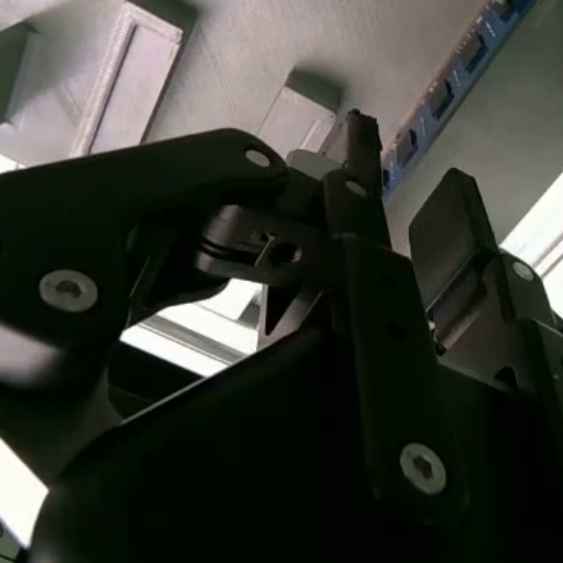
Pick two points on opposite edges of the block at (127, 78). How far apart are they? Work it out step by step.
Real span ≈ 1.8 cm
Edges: (101, 67), (164, 94)
Span in pixels = √((164 − 101)² + (94 − 67)²) = 69 px
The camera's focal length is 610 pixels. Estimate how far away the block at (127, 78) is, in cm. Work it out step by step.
Distance = focal length × real span / span in pixels = 610 × 1.8 / 69 = 15.9 cm
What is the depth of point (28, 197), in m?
0.079
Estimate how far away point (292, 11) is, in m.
0.169
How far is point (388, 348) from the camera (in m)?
0.081
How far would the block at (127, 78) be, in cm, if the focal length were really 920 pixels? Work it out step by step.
Distance = focal length × real span / span in pixels = 920 × 1.8 / 69 = 24.0 cm
